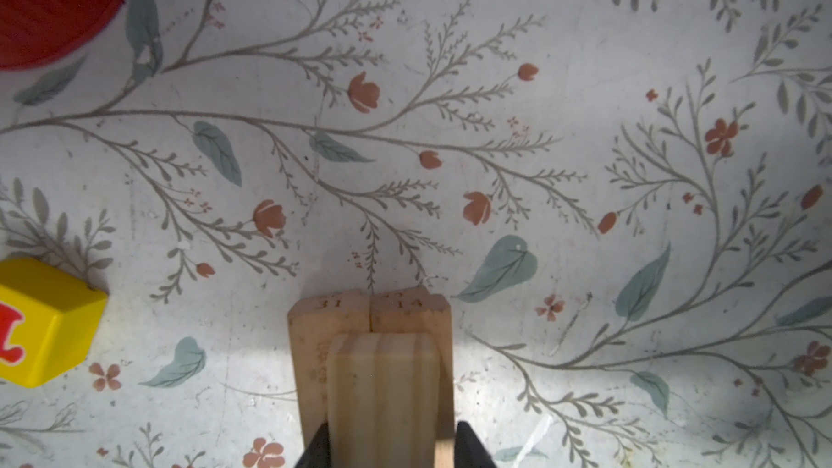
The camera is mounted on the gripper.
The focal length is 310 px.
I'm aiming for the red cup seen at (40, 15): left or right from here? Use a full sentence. Relative to the gripper, the red cup seen at (40, 15) is on the left.
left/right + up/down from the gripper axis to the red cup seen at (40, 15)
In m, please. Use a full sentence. The alignment correction needed for the red cup seen at (40, 15) in the gripper frame is 0.102 m left and 0.108 m up.
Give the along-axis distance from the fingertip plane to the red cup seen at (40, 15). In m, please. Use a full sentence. Only counting the approach direction, the red cup seen at (40, 15) is forward of the fingertip plane by 0.051 m.
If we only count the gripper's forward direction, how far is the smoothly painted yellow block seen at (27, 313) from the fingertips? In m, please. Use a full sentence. Projected onto the approach axis, the distance from the fingertips to the smoothly painted yellow block seen at (27, 313) comes to 0.020 m.
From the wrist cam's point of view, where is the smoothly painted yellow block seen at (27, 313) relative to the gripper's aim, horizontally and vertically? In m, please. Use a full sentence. Depth aside, aligning with the smoothly painted yellow block seen at (27, 313) needs a move of 0.114 m left and 0.032 m up.
